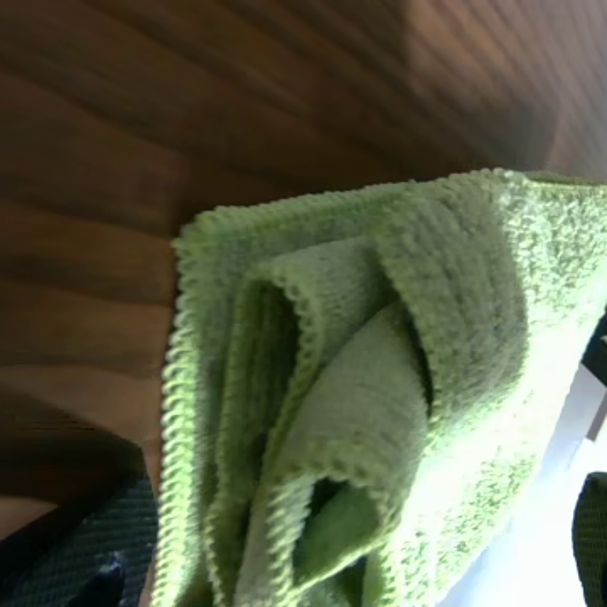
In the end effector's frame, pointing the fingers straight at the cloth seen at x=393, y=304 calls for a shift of 7 mm right and 30 mm up.
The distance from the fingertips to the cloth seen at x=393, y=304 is 35 mm.
